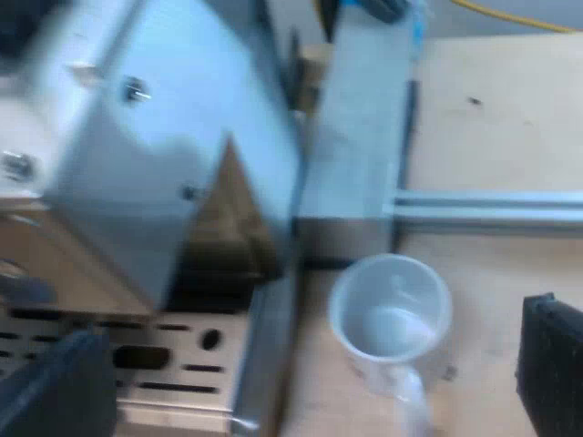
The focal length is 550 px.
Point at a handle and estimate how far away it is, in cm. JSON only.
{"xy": [407, 391], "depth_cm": 36.8}
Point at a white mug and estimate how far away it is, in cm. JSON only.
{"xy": [389, 314], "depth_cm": 45.6}
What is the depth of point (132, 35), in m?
0.237
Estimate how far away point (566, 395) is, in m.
0.089
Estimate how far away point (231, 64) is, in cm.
31.9
